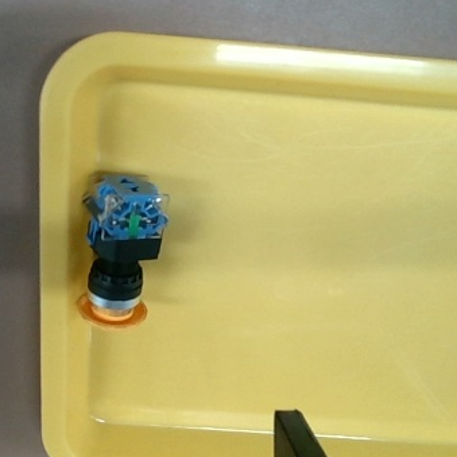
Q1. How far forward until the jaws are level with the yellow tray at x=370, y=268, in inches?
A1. The yellow tray at x=370, y=268: 5.4 in.

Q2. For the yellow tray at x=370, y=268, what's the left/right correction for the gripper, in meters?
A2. Best guess: 0.136 m right.

